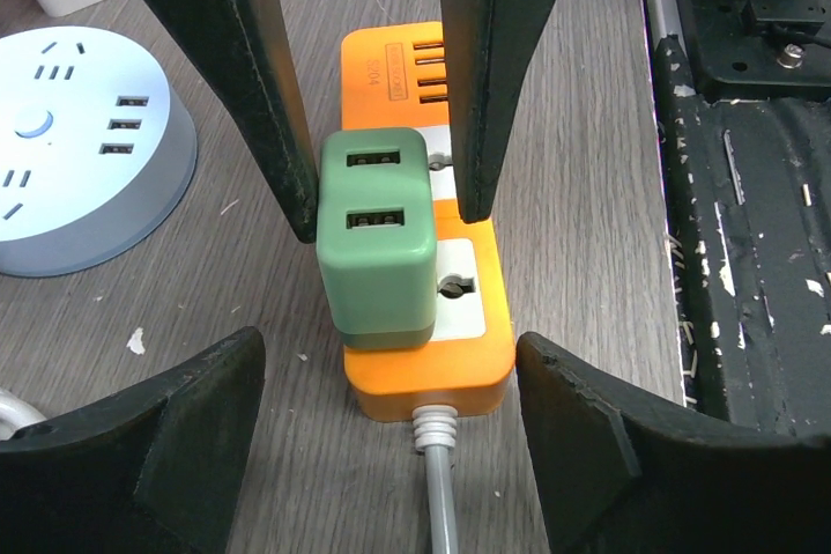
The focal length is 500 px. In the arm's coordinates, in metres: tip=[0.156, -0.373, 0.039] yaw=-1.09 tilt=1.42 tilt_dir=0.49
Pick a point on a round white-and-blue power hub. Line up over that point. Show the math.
Round white-and-blue power hub: pixel (36, 126)
Going straight down, the gripper lands at: (390, 339)
Error right in the picture ≈ -0.136 m
Error up in the picture ≈ 0.088 m
Picture right, in the arm's axes = (cos(yaw), sin(yaw)) = (cos(-1.09), sin(-1.09)) = (0.462, -0.887)
Picture up, in the arm's axes = (-sin(yaw), cos(yaw)) = (0.887, 0.462)
Move = error right × picture right + error up × picture up = -0.136 × (0.462, -0.887) + 0.088 × (0.887, 0.462) = (0.015, 0.161) m
Goal = tip + move = (0.156, -0.373) + (0.015, 0.161) = (0.171, -0.212) m
Distance to move = √(0.015² + 0.161²) = 0.162 m
Already lined up (within 0.02 m)? 0.162 ≥ 0.02, so no
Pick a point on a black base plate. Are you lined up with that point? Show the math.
Black base plate: pixel (776, 230)
Going straight down, the gripper lands at: (390, 339)
Error right in the picture ≈ 0.143 m
Error up in the picture ≈ 0.049 m
Picture right, in the arm's axes = (cos(yaw), sin(yaw)) = (cos(-1.09), sin(-1.09)) = (0.462, -0.887)
Picture up, in the arm's axes = (-sin(yaw), cos(yaw)) = (0.887, 0.462)
Move = error right × picture right + error up × picture up = 0.143 × (0.462, -0.887) + 0.049 × (0.887, 0.462) = (0.110, -0.104) m
Goal = tip + move = (0.156, -0.373) + (0.110, -0.104) = (0.266, -0.477) m
Distance to move = √(0.110² + (-0.104)²) = 0.151 m
Lined up (within 0.02 m)? 0.151 ≥ 0.02, so no
